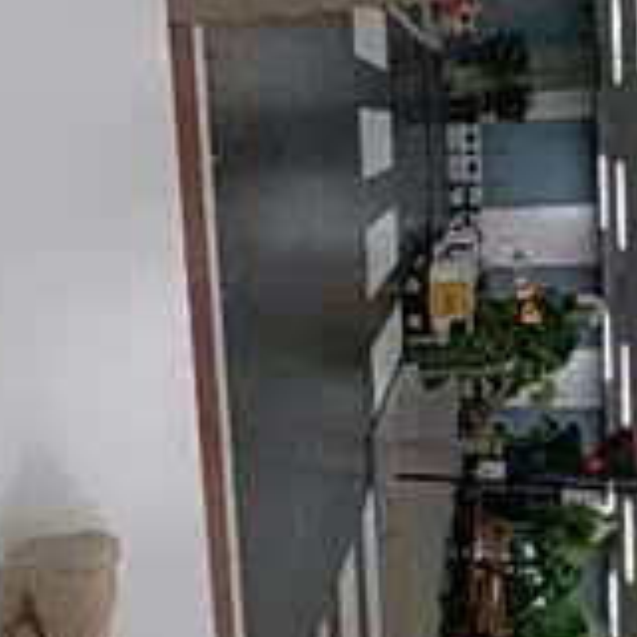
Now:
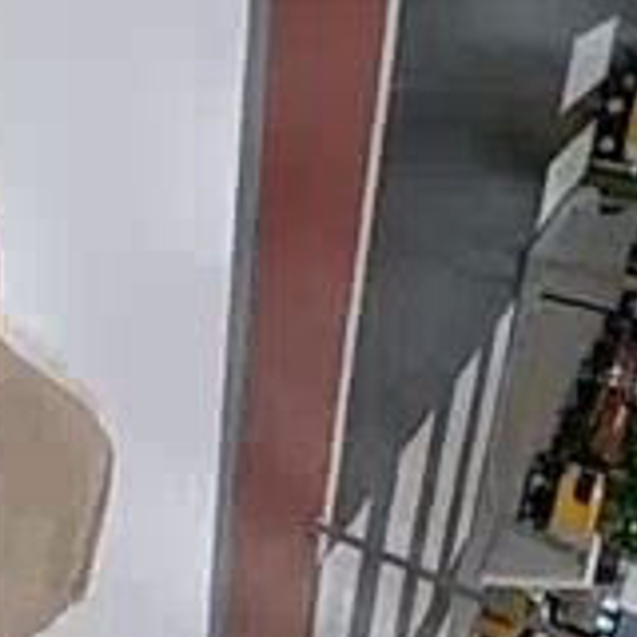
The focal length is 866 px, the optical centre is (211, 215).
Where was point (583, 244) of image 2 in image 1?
[417, 421]
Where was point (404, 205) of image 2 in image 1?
[254, 408]
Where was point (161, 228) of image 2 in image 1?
[139, 383]
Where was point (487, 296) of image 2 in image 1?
[345, 494]
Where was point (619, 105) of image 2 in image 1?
[415, 284]
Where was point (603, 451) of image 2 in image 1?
[489, 630]
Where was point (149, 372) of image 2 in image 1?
[148, 531]
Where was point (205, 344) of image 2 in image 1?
[186, 499]
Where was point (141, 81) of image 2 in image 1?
[110, 245]
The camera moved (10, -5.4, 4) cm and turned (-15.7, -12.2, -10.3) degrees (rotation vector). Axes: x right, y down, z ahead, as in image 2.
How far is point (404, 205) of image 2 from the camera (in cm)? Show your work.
Match in image 1: (254, 408)
Lens distortion: small
With the camera's turn undone = (254, 408) rotated by (15.7, 12.2, 10.3) degrees = (426, 191)
Parallax in x = 426 - 404 = 22 px
Pixels from centre = 426 - 211 = 215 px
Depth = (focal length · move right - pixels from centre · move ahead) / parallax = (866 · 10 - 215 · 4) / 22 = (8660 - 860) / 22 = 7800 / 22 = 354.5 cm
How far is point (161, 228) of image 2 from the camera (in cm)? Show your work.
Match in image 1: (139, 383)
Lens distortion: small
With the camera's turn undone = (139, 383) rotated by (15.7, 12.2, 10.3) degrees = (317, 145)
Parallax in x = 317 - 161 = 156 px
Pixels from centre = 317 - 211 = 106 px
Depth = (focal length · move right - pixels from centre · move ahead) / parallax = (866 · 10 - 106 · 4) / 156 = (8660 - 424) / 156 = 8236 / 156 = 52.8 cm
